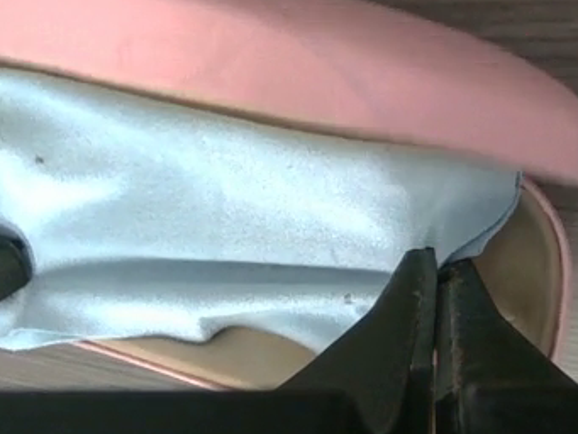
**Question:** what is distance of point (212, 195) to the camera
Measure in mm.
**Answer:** 158 millimeters

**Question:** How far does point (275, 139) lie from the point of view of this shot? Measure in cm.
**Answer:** 14.7 centimeters

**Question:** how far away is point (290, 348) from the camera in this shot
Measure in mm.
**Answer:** 166 millimeters

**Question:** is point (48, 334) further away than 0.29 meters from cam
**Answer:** no

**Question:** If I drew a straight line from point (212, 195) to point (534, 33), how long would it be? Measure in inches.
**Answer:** 2.9 inches

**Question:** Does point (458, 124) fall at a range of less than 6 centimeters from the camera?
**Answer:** no

